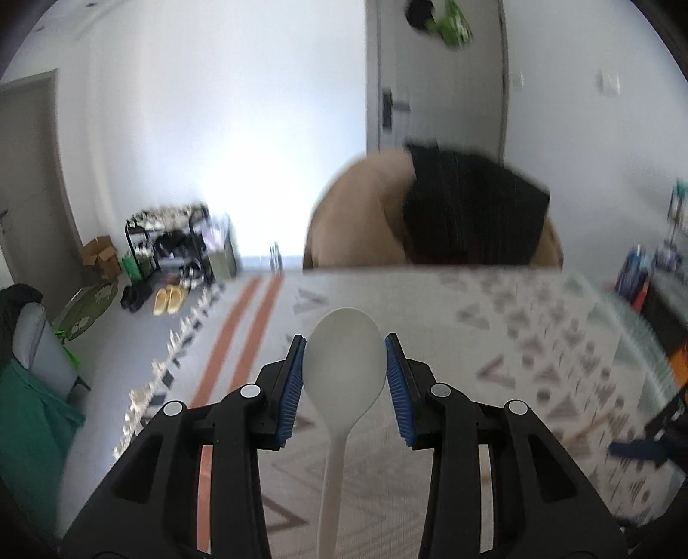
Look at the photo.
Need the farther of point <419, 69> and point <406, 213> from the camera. That's point <419, 69>.
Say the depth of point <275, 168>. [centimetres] 142.5 cm from the camera.
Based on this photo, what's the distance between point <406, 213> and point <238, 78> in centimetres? Straight line: 140.1 cm.
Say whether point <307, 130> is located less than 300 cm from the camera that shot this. yep
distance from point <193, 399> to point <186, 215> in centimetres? Somewhere around 146.1 cm.
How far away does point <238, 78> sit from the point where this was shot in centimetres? Estimated at 109.6 cm.
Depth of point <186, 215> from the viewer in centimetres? That's 133.6 cm.
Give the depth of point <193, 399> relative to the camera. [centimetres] 19.9 cm.
